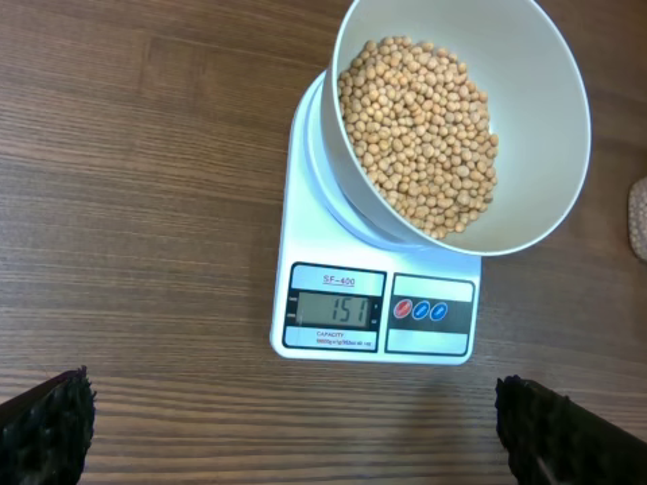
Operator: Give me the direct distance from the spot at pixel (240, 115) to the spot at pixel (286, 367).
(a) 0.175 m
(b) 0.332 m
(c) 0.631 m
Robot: a
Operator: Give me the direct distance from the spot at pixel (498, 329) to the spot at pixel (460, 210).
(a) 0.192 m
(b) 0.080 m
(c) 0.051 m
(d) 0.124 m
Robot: d
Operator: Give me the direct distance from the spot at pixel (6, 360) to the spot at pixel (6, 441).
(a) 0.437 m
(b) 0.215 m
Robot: b
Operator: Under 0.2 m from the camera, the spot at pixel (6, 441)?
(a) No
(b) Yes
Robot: b
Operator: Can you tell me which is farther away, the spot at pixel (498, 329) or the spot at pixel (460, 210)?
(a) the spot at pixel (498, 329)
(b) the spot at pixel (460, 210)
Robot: a
